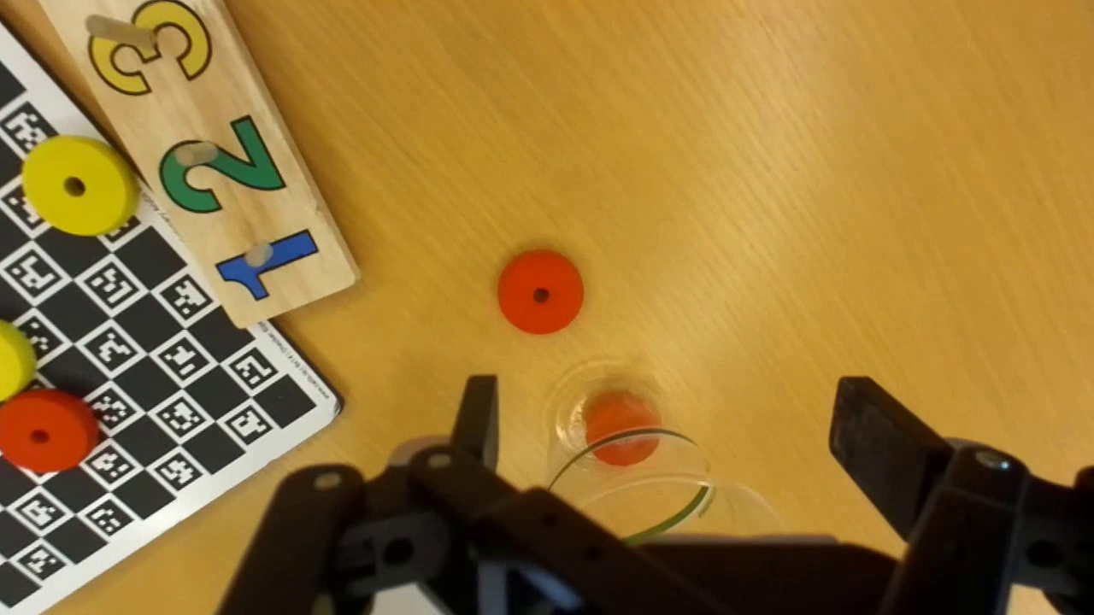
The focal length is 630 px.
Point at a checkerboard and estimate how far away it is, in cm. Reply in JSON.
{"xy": [149, 385], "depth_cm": 27.0}
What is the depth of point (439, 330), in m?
0.281
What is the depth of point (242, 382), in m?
0.274
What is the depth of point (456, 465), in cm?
11.3
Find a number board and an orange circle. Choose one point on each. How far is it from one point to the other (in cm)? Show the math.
Number board: pixel (188, 106), depth ≈ 22.6 cm
Orange circle: pixel (619, 414), depth ≈ 28.9 cm
Offset across the image ≈ 20.3 cm
Depth offset = 28.9 - 22.6 = 6.3 cm
Total distance = √(offset across the image² + depth offset²) = √(20.3² + 6.3²) = 21.3 cm
